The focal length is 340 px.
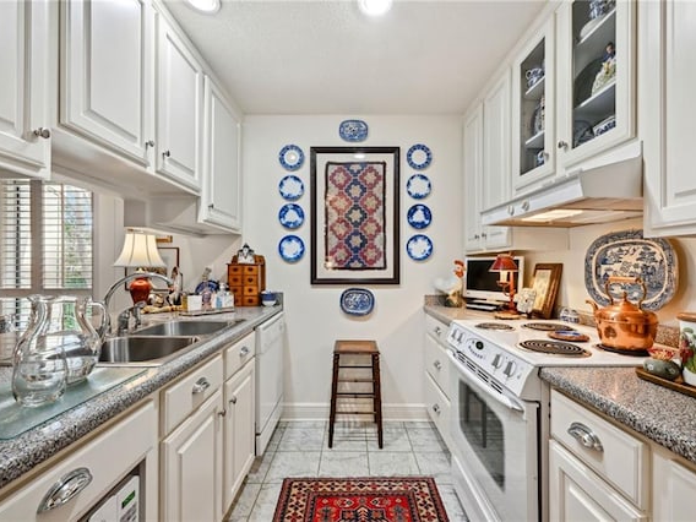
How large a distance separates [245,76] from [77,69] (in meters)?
1.33

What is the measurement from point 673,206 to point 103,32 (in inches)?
76.5

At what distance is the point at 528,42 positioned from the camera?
1789 mm

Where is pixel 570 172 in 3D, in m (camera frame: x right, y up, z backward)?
(0.97, 0.38, -1.46)

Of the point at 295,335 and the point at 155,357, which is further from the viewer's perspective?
the point at 295,335

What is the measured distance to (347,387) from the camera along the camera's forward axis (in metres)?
2.79

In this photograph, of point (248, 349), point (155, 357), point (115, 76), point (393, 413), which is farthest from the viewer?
point (393, 413)

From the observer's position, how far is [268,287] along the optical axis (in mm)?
2817

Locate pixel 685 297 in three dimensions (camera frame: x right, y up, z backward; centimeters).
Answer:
(128, -14, -128)

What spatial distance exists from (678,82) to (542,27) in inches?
37.0

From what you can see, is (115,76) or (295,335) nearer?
(115,76)

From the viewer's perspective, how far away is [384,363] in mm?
2790

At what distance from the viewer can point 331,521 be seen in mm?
1641

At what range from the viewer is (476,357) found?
4.91ft

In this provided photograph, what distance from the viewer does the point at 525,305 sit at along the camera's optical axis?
6.91ft

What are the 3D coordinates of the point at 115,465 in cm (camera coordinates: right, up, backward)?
(-55, -48, -80)

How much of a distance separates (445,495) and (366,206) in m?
2.02

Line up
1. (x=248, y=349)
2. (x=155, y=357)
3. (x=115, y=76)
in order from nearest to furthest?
(x=115, y=76)
(x=155, y=357)
(x=248, y=349)

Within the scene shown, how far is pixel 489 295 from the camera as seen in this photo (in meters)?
2.39

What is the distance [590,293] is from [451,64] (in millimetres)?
1563

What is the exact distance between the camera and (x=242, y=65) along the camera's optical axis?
2.11m

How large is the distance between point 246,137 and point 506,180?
6.69 feet
